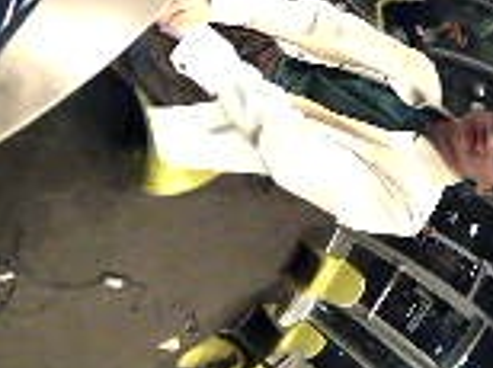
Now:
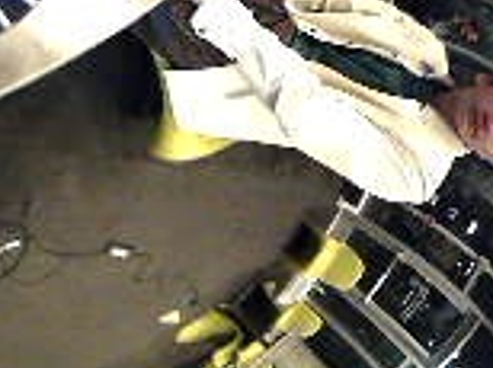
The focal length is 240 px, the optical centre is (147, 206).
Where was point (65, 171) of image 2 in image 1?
[56, 203]
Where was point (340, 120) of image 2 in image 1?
[325, 155]
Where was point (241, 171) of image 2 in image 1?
[235, 196]
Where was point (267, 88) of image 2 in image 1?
[249, 124]
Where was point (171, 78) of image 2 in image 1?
[154, 116]
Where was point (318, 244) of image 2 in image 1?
[318, 264]
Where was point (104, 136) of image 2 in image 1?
[94, 168]
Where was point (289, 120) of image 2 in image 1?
[272, 157]
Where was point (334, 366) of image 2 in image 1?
out of view
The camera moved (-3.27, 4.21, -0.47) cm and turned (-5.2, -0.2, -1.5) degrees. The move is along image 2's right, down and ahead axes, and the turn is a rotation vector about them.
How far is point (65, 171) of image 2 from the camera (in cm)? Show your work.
Same point in image 1: (56, 203)
Lens distortion: small
With the camera's turn undone = (56, 203) rotated by (5.2, 0.2, 1.5) degrees = (57, 179)
Parallax in x = 57 - 65 = -8 px, too small to triangulate
Depth by eye ≈ 104.2 cm
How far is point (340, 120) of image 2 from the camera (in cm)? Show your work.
Same point in image 1: (325, 155)
Lens distortion: too large to triangulate
Depth by eye ≈ 34.0 cm
